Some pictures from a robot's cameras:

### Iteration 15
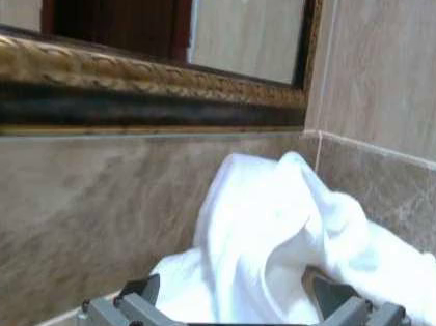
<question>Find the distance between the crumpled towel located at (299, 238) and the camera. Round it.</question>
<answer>32 cm</answer>

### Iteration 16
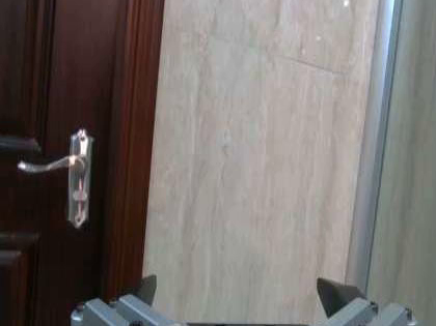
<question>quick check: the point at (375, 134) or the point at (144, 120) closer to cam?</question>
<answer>The point at (144, 120)</answer>
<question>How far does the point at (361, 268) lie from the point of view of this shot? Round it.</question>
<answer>80 cm</answer>
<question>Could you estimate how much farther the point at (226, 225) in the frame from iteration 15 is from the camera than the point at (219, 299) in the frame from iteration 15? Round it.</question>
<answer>7 cm</answer>
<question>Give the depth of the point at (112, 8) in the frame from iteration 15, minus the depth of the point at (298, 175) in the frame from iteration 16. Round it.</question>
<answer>44 cm</answer>
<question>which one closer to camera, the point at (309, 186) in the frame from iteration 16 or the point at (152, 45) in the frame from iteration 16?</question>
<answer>The point at (152, 45) in the frame from iteration 16</answer>
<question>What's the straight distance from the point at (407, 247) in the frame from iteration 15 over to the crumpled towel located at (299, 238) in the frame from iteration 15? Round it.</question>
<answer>28 cm</answer>
